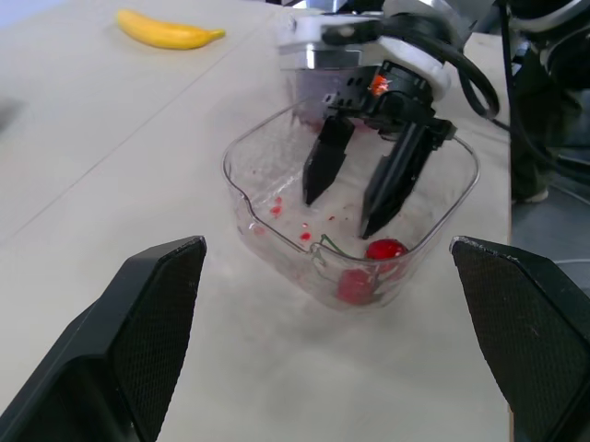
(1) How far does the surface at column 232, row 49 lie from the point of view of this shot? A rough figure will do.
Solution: Approximately 0.54 metres
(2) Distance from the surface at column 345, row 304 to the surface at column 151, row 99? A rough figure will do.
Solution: Approximately 0.35 metres
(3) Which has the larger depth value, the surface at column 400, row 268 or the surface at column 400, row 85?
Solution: The surface at column 400, row 268
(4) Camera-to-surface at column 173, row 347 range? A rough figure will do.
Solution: Approximately 0.08 metres
